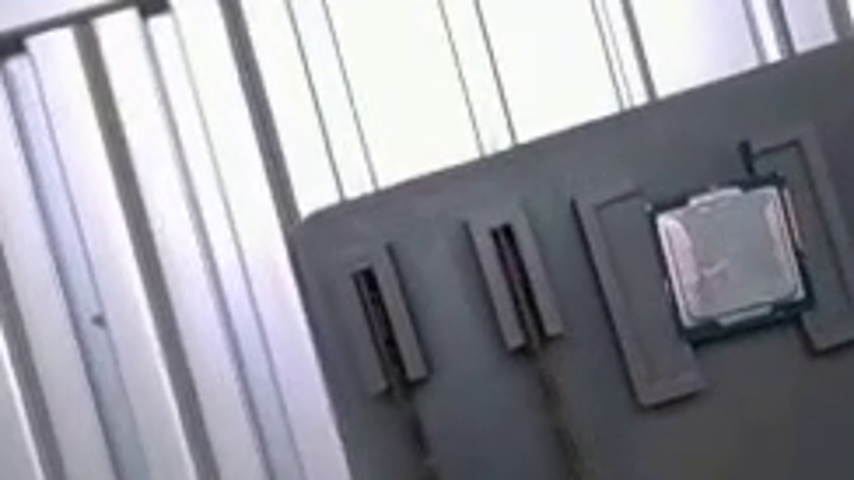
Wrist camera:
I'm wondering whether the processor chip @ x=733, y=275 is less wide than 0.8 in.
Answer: No
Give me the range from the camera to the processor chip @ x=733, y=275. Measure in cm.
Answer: 35.3 cm from the camera.
